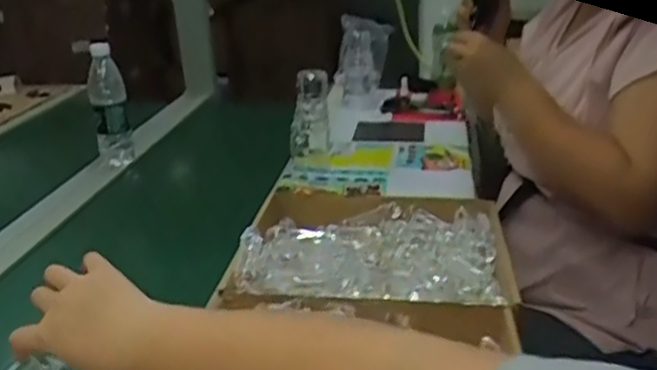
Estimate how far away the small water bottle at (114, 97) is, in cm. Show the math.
Edges: (96, 42), (121, 166)
Physical size ~ 24.5 cm
Size in pixels = sqrt((121 - 96)**2 + (166 - 42)**2) = 126 px
Focal length ~ 670 px
Depth = focal length * physical size / size in pixels = 670 * 24.5 / 126 = 130.3 cm
